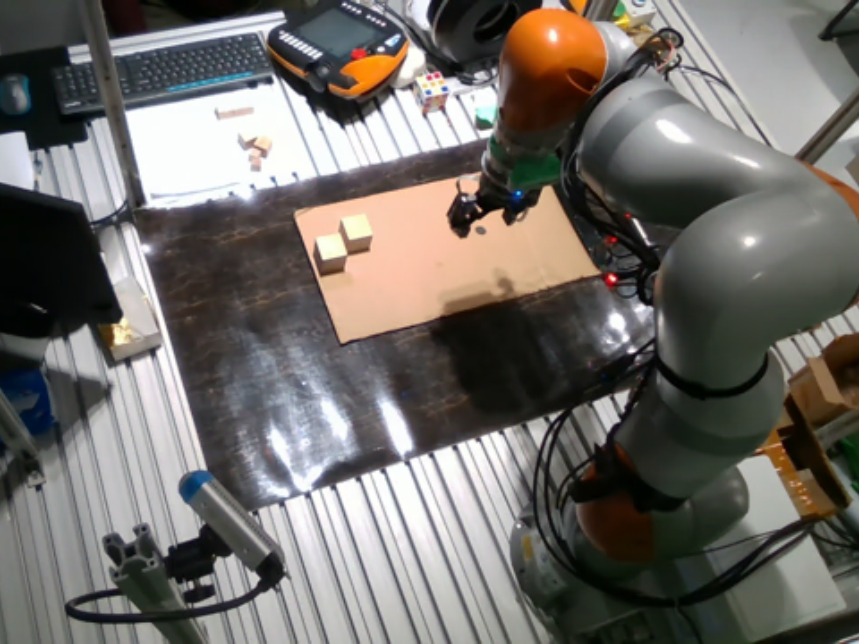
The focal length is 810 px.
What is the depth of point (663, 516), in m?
0.91
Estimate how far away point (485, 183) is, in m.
1.21
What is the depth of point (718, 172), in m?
0.80
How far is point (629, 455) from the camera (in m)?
0.92
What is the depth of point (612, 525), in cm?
94.2
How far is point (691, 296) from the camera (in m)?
0.72
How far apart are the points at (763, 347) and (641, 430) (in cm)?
20.3
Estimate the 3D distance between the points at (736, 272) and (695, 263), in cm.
3.5
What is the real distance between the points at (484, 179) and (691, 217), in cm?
41.7
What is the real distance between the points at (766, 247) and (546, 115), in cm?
38.4
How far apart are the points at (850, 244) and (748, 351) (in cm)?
12.3
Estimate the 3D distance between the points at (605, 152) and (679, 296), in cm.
20.5
